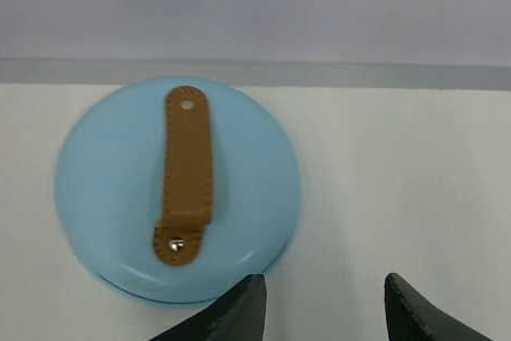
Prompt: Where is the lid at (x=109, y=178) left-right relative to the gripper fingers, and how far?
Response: Left by 3.5 inches

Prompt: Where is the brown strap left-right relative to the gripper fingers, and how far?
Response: Left by 2.1 inches

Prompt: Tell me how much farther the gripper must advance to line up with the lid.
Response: 2.0 inches

